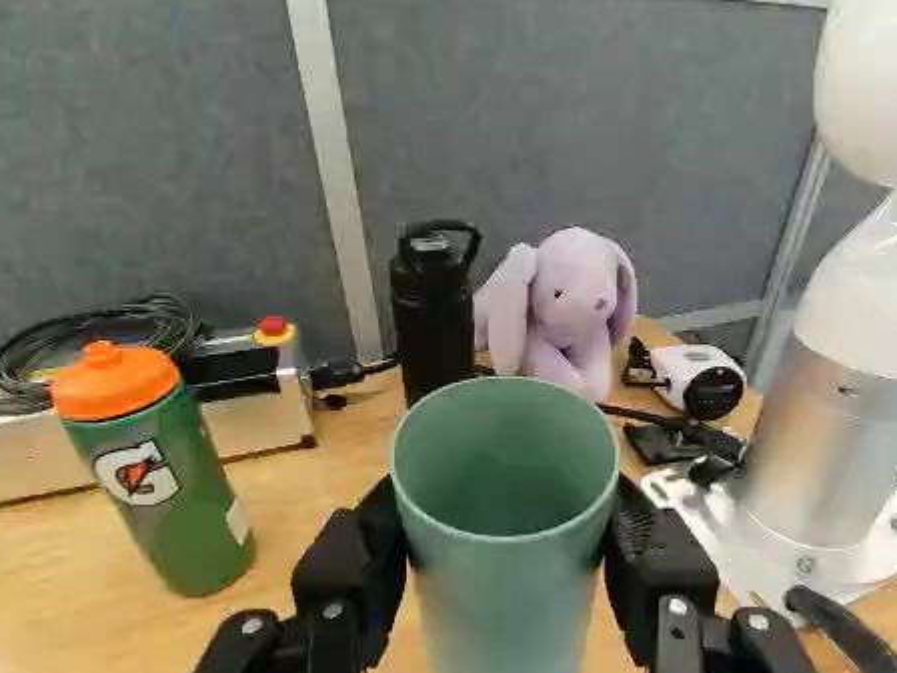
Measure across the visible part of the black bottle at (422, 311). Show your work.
True size ≈ 6.8 cm
Opposite edges: (391, 310), (471, 314)
Apparent size = sqrt((471 - 391)^2 + (314 - 310)^2) = 80 px
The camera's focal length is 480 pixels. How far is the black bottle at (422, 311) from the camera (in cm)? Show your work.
Depth = focal length * true size / apparent size = 480 * 6.8 / 80 = 40.8 cm
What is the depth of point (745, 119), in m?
0.791
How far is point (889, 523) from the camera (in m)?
0.447
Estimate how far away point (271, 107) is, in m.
0.545
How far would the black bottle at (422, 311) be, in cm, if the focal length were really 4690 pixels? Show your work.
Depth = focal length * true size / apparent size = 4690 * 6.8 / 80 = 398.6 cm
